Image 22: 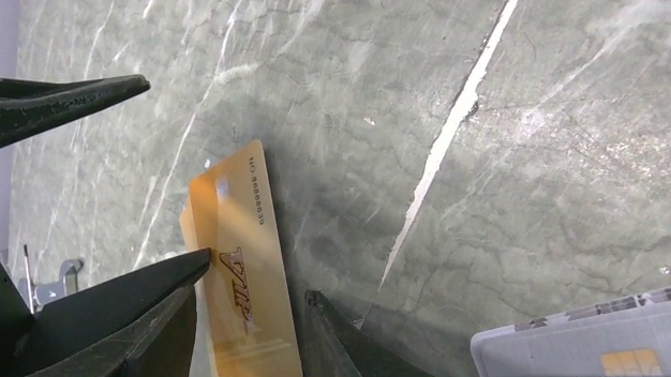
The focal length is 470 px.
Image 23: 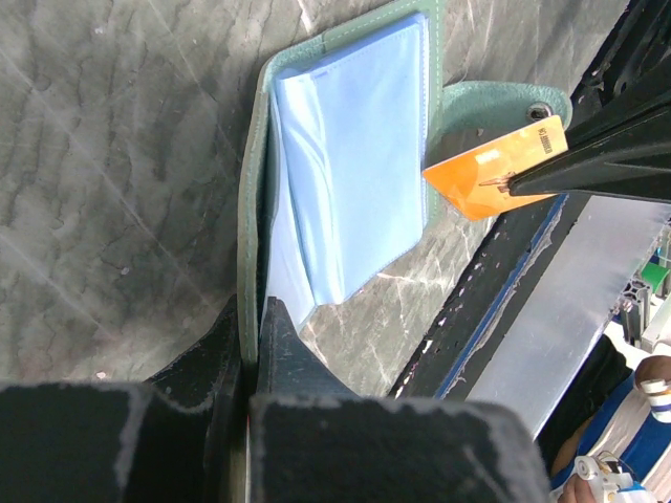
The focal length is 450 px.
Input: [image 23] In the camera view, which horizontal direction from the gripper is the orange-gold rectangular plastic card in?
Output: right
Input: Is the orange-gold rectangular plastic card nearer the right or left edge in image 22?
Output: left
